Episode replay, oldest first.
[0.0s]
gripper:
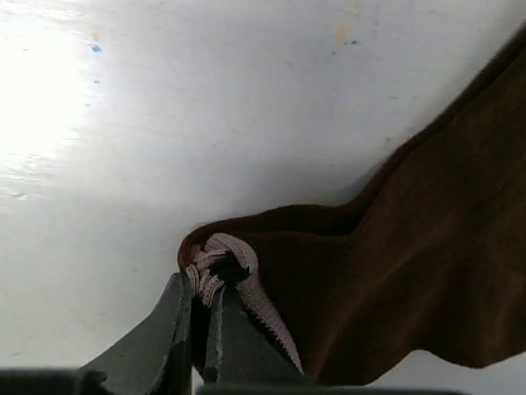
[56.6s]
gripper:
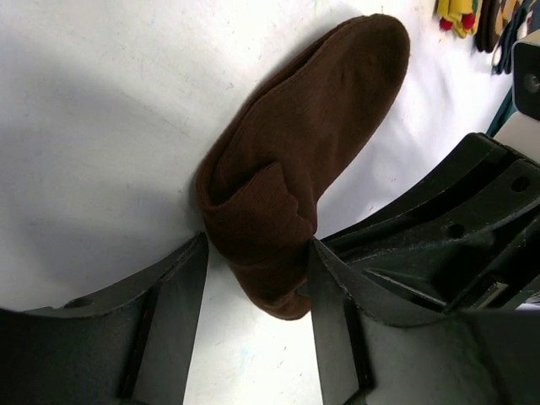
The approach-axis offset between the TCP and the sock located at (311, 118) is six centimetres.
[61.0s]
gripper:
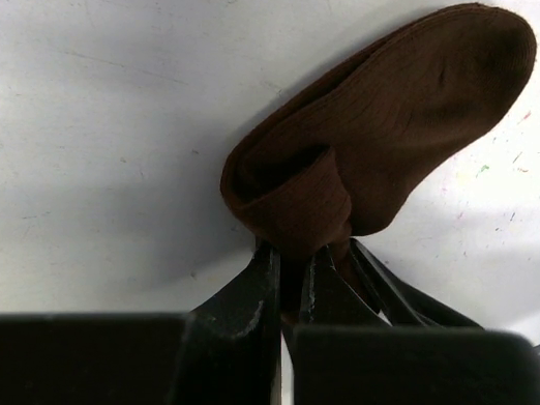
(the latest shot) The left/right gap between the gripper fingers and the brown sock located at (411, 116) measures four centimetres to the right.
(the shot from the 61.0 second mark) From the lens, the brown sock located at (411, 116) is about sixteen centimetres away.
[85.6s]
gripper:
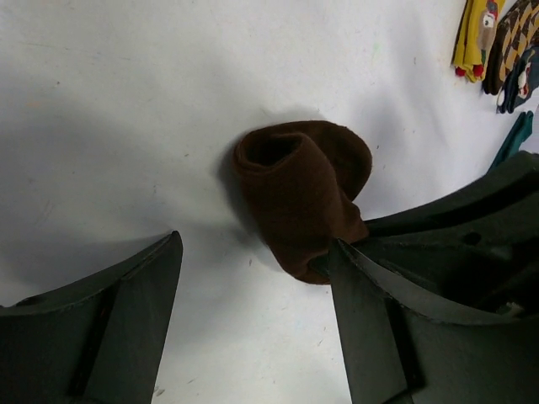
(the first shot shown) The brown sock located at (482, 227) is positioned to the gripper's right.
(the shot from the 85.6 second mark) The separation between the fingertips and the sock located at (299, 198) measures three centimetres.
